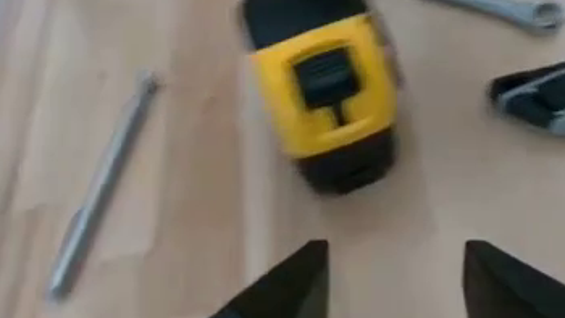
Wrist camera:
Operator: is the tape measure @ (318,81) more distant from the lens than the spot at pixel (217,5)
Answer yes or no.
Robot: No
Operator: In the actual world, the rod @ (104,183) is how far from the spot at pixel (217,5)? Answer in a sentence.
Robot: The estimated distance from the spot at pixel (217,5) to the rod @ (104,183) is 13.0 cm.
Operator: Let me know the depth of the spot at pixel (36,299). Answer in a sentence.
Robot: From the lens, the spot at pixel (36,299) is about 26.4 cm away.
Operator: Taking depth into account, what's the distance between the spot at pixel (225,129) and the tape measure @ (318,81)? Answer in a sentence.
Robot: The 3D distance between the spot at pixel (225,129) and the tape measure @ (318,81) comes to 10.1 cm.
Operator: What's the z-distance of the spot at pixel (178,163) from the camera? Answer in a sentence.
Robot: Looking through the camera, the spot at pixel (178,163) is about 28.0 cm away.
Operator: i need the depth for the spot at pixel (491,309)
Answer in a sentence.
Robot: The camera is separated from the spot at pixel (491,309) by 8.5 cm.
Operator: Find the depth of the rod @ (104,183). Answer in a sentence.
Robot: The camera's distance to the rod @ (104,183) comes out to 28.3 cm.
